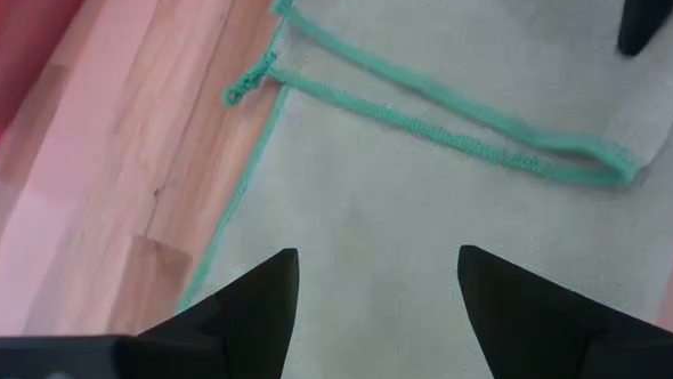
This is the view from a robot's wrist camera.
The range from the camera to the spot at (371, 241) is 161 millimeters.
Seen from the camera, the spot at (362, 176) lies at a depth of 169 millimeters.
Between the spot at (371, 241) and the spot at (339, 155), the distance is 43 millimeters.
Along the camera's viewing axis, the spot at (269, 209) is 178 millimeters out.
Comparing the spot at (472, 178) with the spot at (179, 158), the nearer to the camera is the spot at (472, 178).
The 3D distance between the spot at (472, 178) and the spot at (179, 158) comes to 150 millimeters.
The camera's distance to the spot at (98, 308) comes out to 191 millimeters.
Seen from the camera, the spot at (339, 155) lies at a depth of 175 millimeters.
